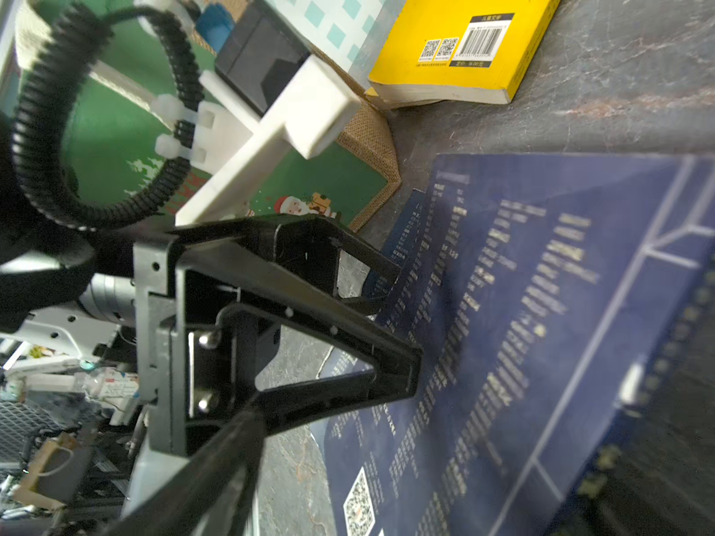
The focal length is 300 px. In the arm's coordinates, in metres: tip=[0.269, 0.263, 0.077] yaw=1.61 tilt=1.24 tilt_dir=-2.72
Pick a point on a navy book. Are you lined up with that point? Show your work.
Navy book: pixel (532, 425)
Spot straight below the gripper: (444, 437)
Offset right in the picture ≈ 0.039 m
Offset up in the picture ≈ -0.002 m
Picture right, in the arm's axes = (cos(yaw), sin(yaw)) = (cos(1.61), sin(1.61)) = (-0.039, 0.999)
Picture up, in the arm's axes = (-sin(yaw), cos(yaw)) = (-0.999, -0.039)
Move = offset right × picture right + offset up × picture up = 0.039 × (-0.039, 0.999) + (-0.002) × (-0.999, -0.039) = (0.000, 0.039) m
New position = tip + move = (0.269, 0.263) + (0.000, 0.039) = (0.269, 0.302) m
Length of the move = √(0.000² + 0.039²) = 0.039 m
Lined up (within 0.02 m)? 0.039 ≥ 0.02, so no
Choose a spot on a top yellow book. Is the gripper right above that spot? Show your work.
Top yellow book: pixel (460, 47)
Spot straight below the gripper: (444, 437)
Offset right in the picture ≈ 0.037 m
Offset up in the picture ≈ 0.237 m
Picture right, in the arm's axes = (cos(yaw), sin(yaw)) = (cos(1.61), sin(1.61)) = (-0.039, 0.999)
Picture up, in the arm's axes = (-sin(yaw), cos(yaw)) = (-0.999, -0.039)
Move = offset right × picture right + offset up × picture up = 0.037 × (-0.039, 0.999) + 0.237 × (-0.999, -0.039) = (-0.238, 0.028) m
New position = tip + move = (0.269, 0.263) + (-0.238, 0.028) = (0.031, 0.291) m
Length of the move = √((-0.238)² + 0.028²) = 0.240 m
Lined up (within 0.02 m)? 0.240 ≥ 0.02, so no
